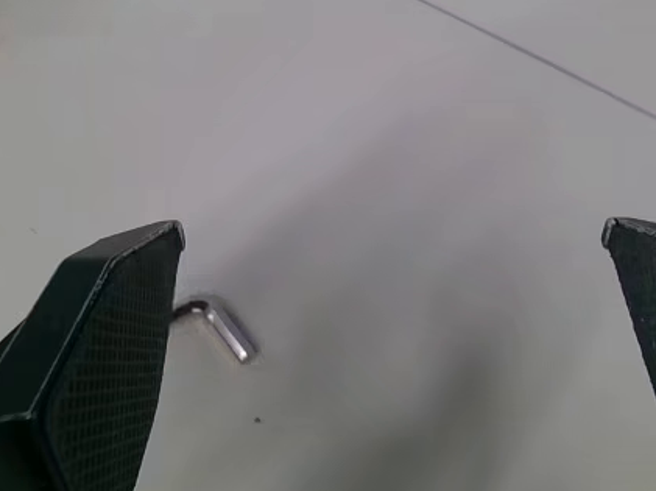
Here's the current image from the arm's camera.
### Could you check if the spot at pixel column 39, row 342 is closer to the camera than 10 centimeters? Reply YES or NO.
YES

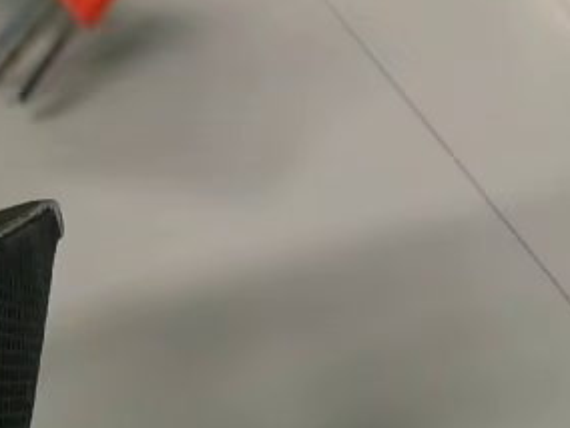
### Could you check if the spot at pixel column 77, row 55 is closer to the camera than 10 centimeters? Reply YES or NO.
NO

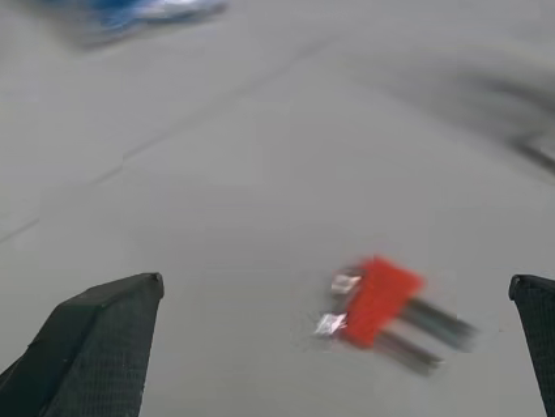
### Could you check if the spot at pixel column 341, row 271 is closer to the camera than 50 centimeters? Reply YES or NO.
YES

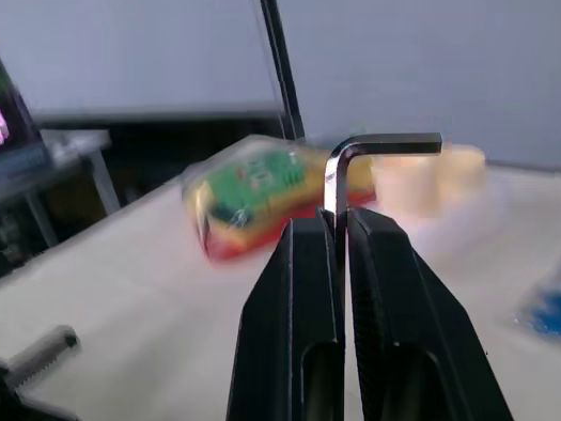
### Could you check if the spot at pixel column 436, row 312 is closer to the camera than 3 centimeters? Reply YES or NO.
NO

